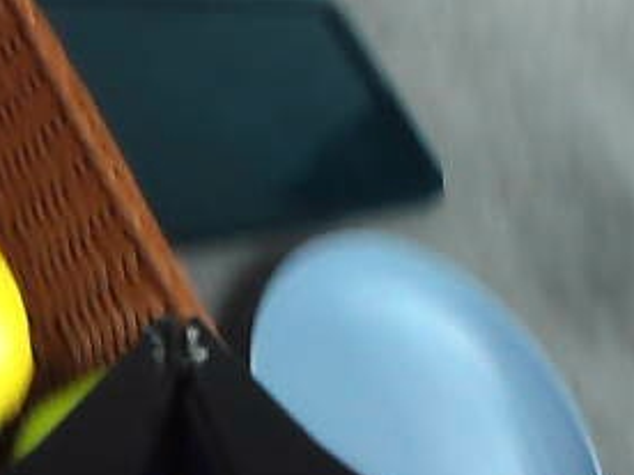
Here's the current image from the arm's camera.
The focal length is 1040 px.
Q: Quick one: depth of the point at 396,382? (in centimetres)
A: That's 51 centimetres.
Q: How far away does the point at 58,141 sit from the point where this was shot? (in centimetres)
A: Depth: 38 centimetres.
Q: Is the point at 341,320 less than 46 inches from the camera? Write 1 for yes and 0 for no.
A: 1
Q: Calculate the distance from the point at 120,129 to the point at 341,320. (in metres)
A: Roughly 0.14 metres.
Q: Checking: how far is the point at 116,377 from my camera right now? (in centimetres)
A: Depth: 11 centimetres.
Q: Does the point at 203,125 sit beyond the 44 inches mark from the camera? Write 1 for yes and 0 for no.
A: 0
